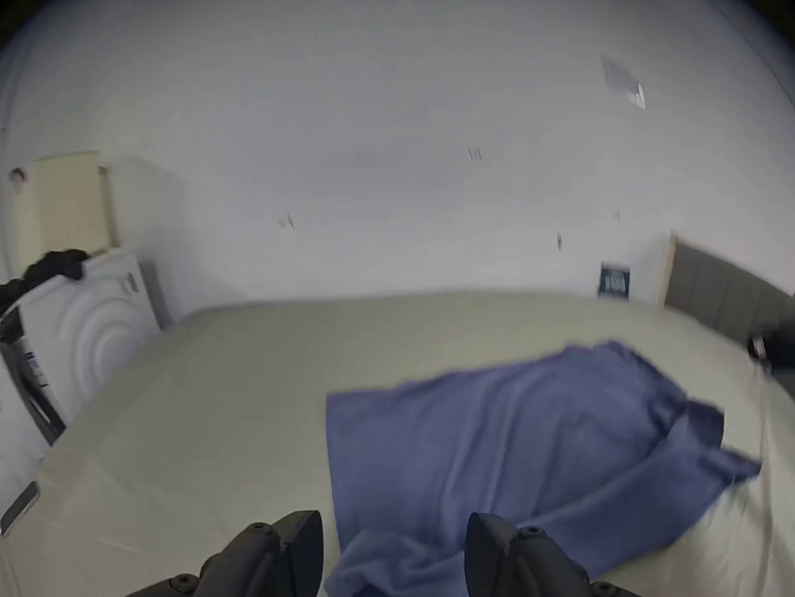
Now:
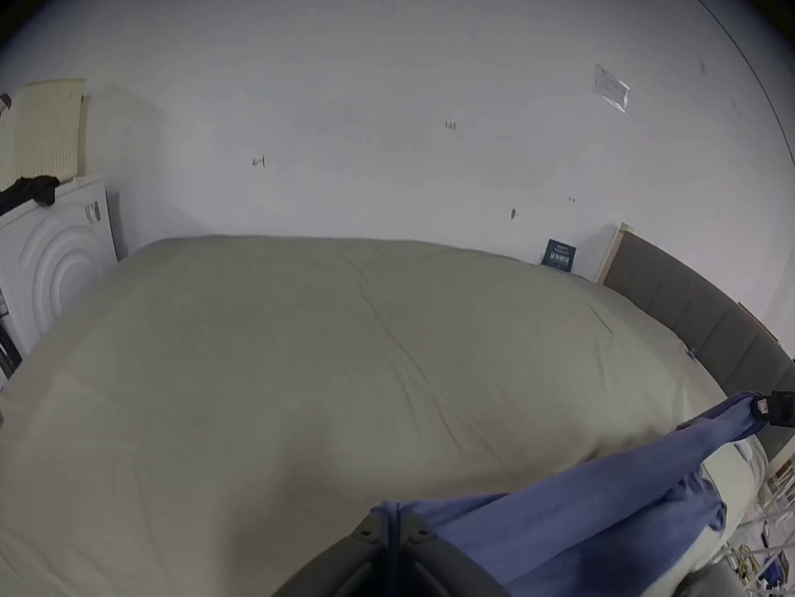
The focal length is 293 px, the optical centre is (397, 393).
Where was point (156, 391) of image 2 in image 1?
[173, 493]
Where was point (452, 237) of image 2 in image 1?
[498, 278]
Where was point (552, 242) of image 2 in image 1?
[604, 267]
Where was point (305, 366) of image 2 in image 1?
[330, 468]
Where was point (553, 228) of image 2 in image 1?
[602, 250]
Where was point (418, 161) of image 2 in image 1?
[450, 200]
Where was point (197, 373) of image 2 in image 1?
[214, 475]
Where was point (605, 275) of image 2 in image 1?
[665, 295]
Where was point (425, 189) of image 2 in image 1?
[463, 230]
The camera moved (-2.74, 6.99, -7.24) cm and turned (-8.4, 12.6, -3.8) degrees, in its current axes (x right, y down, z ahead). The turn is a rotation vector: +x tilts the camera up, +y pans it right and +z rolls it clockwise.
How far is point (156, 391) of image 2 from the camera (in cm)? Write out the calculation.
Match in image 1: (173, 493)
Lens distortion: too large to triangulate
Estimated depth ≈ 30.3 cm
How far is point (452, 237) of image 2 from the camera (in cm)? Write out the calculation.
Match in image 1: (498, 278)
Lens distortion: too large to triangulate
Estimated depth ≈ 103.6 cm
